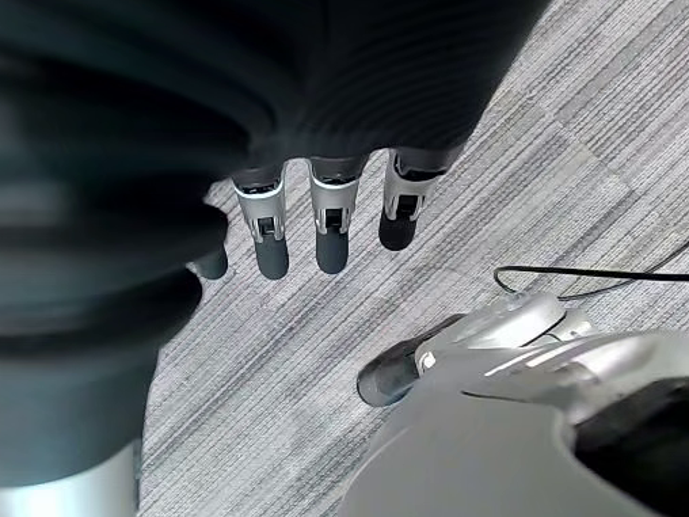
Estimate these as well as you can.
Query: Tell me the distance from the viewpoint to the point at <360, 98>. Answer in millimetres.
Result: 85 mm
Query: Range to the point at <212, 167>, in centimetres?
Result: 6.7 cm
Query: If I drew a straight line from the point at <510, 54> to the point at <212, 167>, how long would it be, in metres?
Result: 0.063 m
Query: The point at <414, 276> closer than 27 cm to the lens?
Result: no
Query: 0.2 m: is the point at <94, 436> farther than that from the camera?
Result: no
